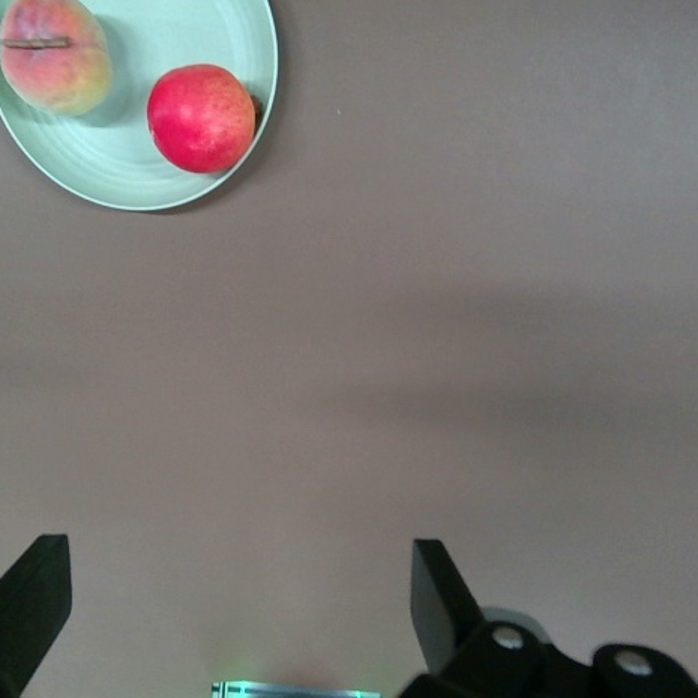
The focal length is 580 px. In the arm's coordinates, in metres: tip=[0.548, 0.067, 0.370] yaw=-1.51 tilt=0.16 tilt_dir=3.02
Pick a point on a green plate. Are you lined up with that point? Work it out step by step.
Green plate: pixel (165, 23)
Going straight down, the gripper lands at: (279, 293)
Gap right in the image ≈ -0.087 m
Gap up in the image ≈ 0.220 m
Image right, in the arm's axes = (cos(yaw), sin(yaw)) = (cos(-1.51), sin(-1.51)) = (0.061, -0.998)
Image up, in the arm's axes = (-sin(yaw), cos(yaw)) = (0.998, 0.061)
Move = gap right * image right + gap up * image up = -0.087 * (0.061, -0.998) + 0.220 * (0.998, 0.061) = (0.214, 0.100) m
New position = tip + move = (0.548, 0.067) + (0.214, 0.100) = (0.762, 0.167) m
Length of the move = sqrt(0.214^2 + 0.100^2) = 0.236 m
Lined up (within 0.02 m)? 0.236 >= 0.02, so no
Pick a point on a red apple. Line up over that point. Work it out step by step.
Red apple: pixel (201, 116)
Going straight down, the gripper lands at: (279, 293)
Gap right in the image ≈ -0.051 m
Gap up in the image ≈ 0.143 m
Image right, in the arm's axes = (cos(yaw), sin(yaw)) = (cos(-1.51), sin(-1.51)) = (0.061, -0.998)
Image up, in the arm's axes = (-sin(yaw), cos(yaw)) = (0.998, 0.061)
Move = gap right * image right + gap up * image up = -0.051 * (0.061, -0.998) + 0.143 * (0.998, 0.061) = (0.140, 0.060) m
New position = tip + move = (0.548, 0.067) + (0.140, 0.060) = (0.688, 0.127) m
Length of the move = sqrt(0.140^2 + 0.060^2) = 0.152 m
Lined up to begin with (within 0.02 m)? 0.152 >= 0.02, so no
